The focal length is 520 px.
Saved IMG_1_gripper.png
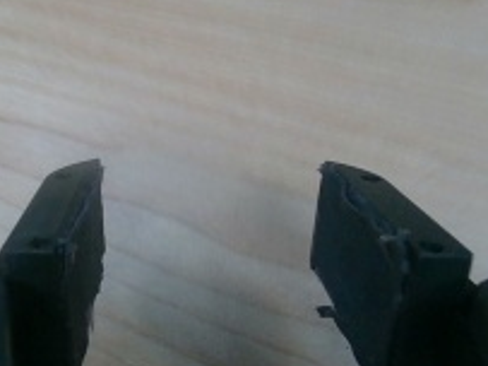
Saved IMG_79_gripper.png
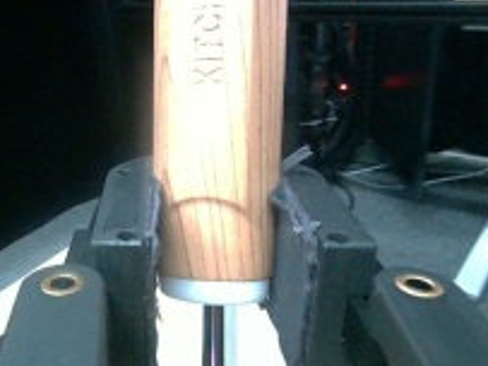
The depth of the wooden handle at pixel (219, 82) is 9.3 cm.
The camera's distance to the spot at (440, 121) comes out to 203.8 cm.
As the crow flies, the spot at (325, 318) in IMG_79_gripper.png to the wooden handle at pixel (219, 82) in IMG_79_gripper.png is 4.3 cm.
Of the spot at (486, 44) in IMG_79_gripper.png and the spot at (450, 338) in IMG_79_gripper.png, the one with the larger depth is the spot at (486, 44) in IMG_79_gripper.png.
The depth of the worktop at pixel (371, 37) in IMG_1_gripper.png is 18.0 cm.
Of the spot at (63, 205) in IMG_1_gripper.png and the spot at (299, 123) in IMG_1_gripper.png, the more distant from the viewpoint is the spot at (299, 123) in IMG_1_gripper.png.
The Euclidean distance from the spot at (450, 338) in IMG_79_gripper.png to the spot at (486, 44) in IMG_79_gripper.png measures 201.4 cm.
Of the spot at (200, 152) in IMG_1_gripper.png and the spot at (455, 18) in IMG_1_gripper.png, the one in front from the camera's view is the spot at (200, 152) in IMG_1_gripper.png.
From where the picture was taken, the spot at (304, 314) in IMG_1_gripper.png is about 12.9 cm away.
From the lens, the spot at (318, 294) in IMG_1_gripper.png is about 13.2 cm away.
